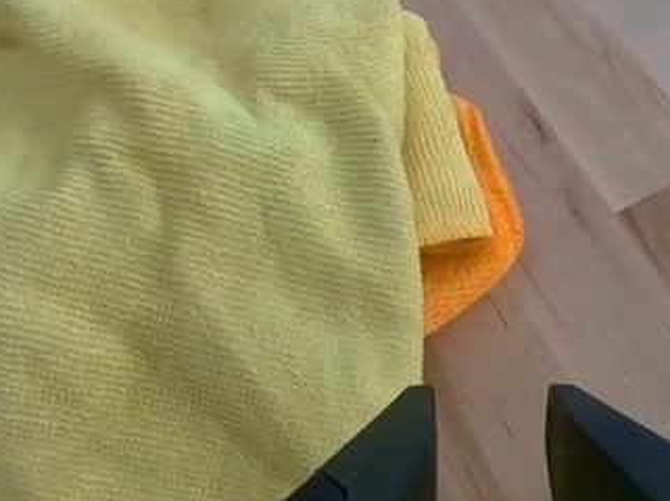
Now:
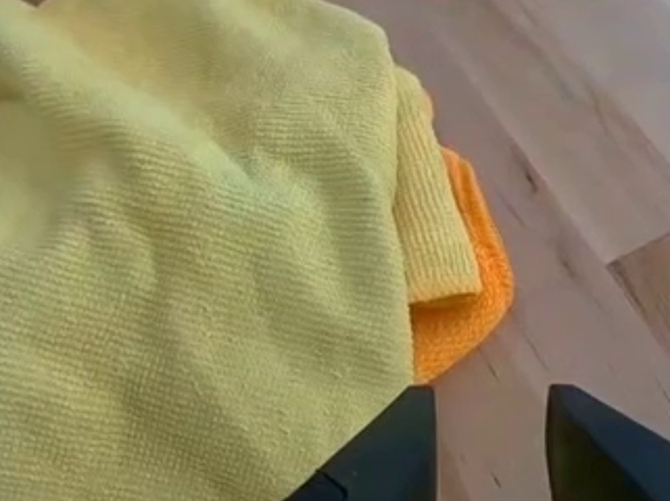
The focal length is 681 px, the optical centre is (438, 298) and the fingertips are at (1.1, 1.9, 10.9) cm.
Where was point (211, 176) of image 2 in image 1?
[217, 116]
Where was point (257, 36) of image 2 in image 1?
out of view
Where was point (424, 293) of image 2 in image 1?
[434, 236]
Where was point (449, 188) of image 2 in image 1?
[458, 133]
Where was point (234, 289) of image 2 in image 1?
[242, 230]
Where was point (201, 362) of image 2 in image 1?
[209, 304]
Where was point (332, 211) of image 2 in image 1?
[340, 153]
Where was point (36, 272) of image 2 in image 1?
[40, 215]
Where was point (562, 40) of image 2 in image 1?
out of view
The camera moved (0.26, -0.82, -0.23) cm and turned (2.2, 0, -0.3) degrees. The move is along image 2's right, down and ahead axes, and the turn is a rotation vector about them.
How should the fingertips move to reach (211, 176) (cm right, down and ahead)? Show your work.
In image 1: (217, 116)
Lens distortion: small
Corrected for the turn = (217, 116) rotated by (-2.2, 0, 0.3) degrees = (220, 143)
Shift in y = 143 - 176 = -33 px
Pixels from centre = 143 - 298 = -155 px
Depth = (focal length * move down - pixels from centre * move ahead) / shift = (681 * (-0.82) - (-155) * (-0.23)) / (-33) = (-558.42 - 35.65) / (-33) = -594.07 / (-33) = 18.0 cm
Right of the camera = (x - centre x) * depth / focal length = (211 - 438) * 18.0 / 681 = -6.0 cm
Down from the camera = (y - centre y) * depth / focal length = (176 - 298) * 18.0 / 681 = -3.2 cm
From the fingertips = (right, down, depth) - fingertips = (-6.0, -3.2, 18.0) - (1.1, 1.9, 10.9) = (-7.1, -5.1, 7.1) cm
Would closing now pinch that exact spot? no
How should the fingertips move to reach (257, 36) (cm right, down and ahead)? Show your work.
In image 1: out of view, so can't triangulate
Depth by eye ≈ 22.1 cm
Right of the camera = (x - centre x) * depth / focal length = (257 - 438) * 22.1 / 681 = -5.9 cm
Down from the camera = (y - centre y) * depth / focal length = (36 - 298) * 22.1 / 681 = -8.5 cm
From the fingertips = (right, down, depth) - fingertips = (-5.9, -8.5, 22.1) - (1.1, 1.9, 10.9) = (-7.0, -10.4, 11.2) cm
Would closing now pinch that exact spot? no
